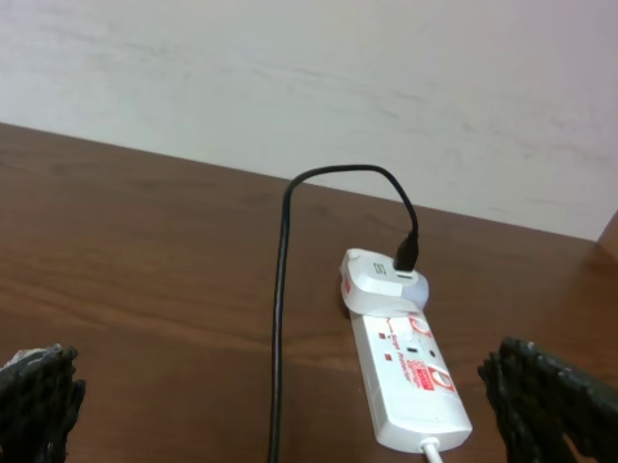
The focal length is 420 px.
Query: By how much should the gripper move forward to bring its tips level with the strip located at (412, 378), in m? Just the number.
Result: 0.156
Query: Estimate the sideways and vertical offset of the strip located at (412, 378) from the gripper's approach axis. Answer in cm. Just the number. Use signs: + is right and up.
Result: 9.9, -15.0
